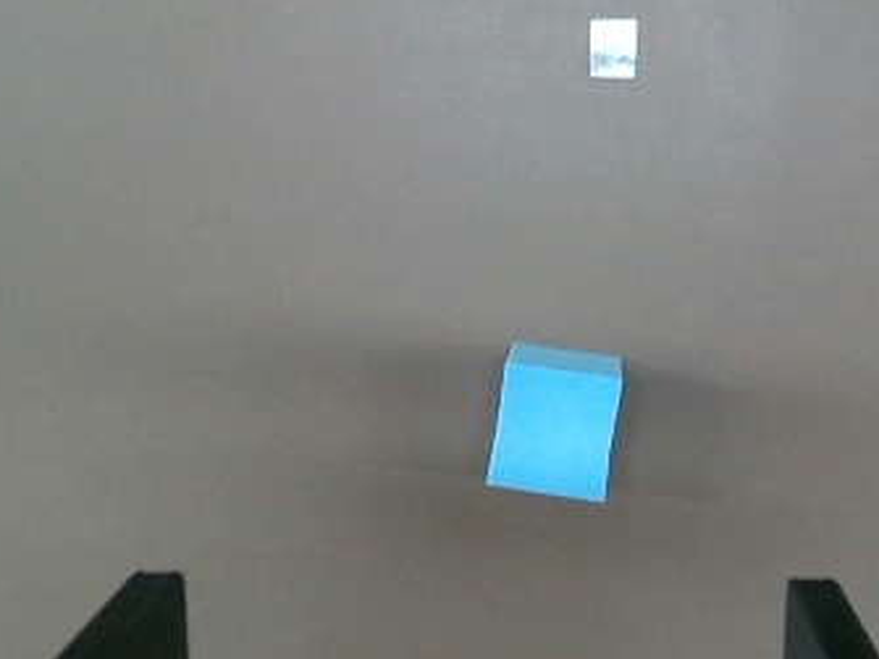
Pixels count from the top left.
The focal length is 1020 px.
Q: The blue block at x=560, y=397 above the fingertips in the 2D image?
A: Yes.
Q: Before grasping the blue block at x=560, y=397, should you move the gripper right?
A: yes
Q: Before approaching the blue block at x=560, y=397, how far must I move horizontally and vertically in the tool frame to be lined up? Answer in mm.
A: It's 13 millimetres right and 56 millimetres down in the gripper's frame.
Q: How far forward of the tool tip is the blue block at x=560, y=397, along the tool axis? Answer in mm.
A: Looks like 328 millimetres.
